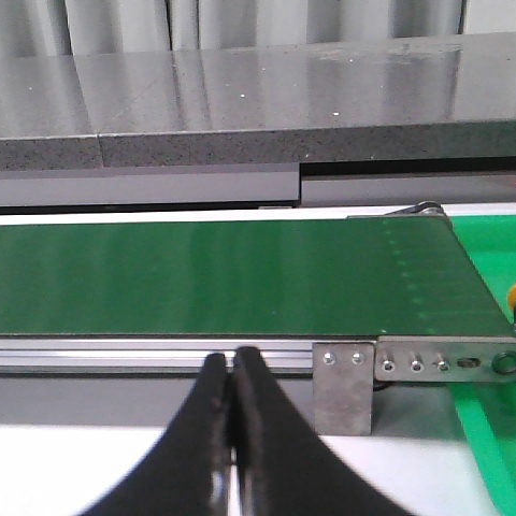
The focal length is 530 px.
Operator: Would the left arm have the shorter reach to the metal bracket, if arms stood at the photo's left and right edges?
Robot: no
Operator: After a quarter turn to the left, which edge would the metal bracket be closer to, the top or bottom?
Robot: top
